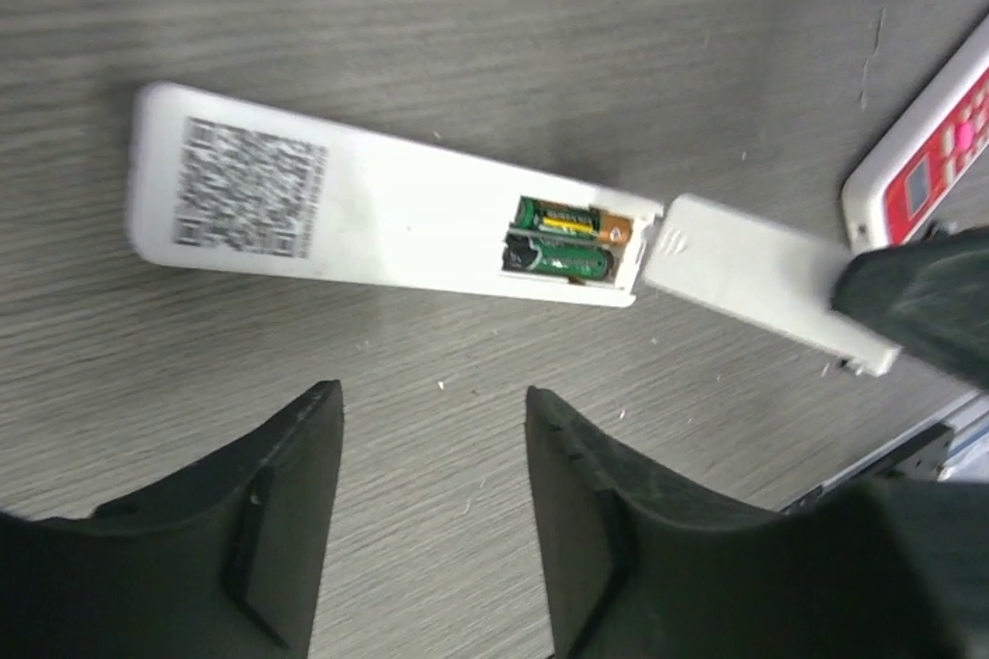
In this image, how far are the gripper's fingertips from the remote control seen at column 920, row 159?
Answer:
About 267 millimeters.
